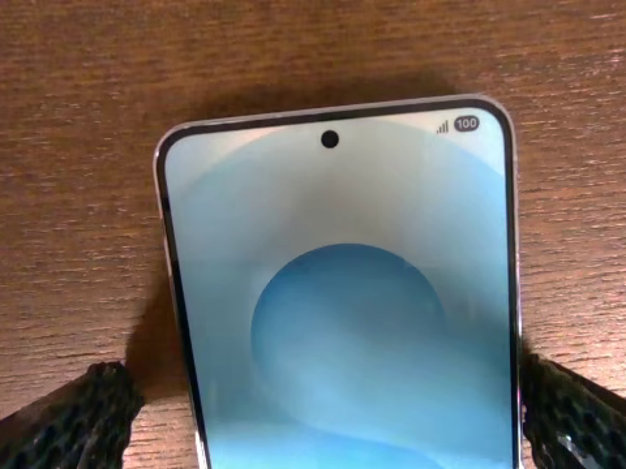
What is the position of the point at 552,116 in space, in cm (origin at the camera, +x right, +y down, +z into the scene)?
(5.3, -2.6, 9.1)

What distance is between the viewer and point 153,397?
0.106 m

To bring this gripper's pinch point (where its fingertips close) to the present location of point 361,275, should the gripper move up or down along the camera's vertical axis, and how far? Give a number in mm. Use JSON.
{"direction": "up", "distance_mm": 25}

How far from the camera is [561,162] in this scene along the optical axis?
0.092 meters

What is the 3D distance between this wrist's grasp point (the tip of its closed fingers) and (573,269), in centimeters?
6.2

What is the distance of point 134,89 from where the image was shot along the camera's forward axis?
95 millimetres

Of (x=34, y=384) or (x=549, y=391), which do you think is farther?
(x=34, y=384)

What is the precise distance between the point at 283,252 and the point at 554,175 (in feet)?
0.207

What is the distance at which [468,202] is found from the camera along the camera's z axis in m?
0.084

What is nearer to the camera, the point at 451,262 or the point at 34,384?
the point at 451,262

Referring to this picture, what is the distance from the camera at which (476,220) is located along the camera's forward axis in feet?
0.275

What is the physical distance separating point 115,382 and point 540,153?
105mm

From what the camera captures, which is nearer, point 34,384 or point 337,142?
point 337,142

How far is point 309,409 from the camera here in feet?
0.298

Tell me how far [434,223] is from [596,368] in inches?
2.26

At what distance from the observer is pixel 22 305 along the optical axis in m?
0.105

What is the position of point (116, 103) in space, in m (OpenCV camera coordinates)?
(-0.044, -0.029, 0.096)

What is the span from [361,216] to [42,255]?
0.076 m

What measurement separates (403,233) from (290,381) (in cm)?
3.9

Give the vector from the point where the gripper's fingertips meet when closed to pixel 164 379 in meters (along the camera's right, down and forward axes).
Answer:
(-0.040, 0.002, 0.010)

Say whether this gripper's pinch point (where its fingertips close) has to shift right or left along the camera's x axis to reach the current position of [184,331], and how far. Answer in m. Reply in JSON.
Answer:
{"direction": "left", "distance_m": 0.031}

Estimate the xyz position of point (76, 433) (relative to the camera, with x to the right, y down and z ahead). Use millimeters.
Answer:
(-43, 36, 78)

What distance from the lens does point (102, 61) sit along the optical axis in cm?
9.5

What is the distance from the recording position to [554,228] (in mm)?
94
